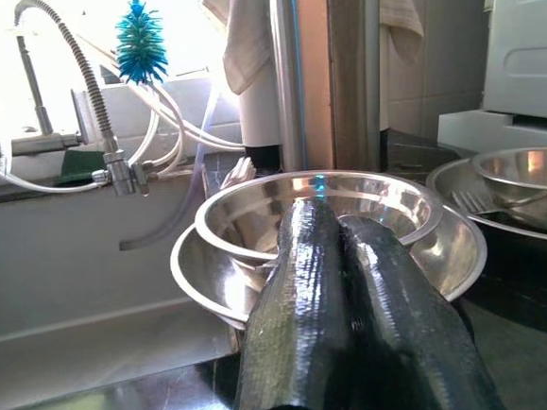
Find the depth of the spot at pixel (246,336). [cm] 6.1 cm.
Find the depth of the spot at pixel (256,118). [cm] 50.5 cm.
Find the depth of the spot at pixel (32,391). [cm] 51.7 cm.
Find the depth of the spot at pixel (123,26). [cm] 43.5 cm.
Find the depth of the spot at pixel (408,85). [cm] 67.8 cm.
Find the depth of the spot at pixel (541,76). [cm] 44.2 cm.
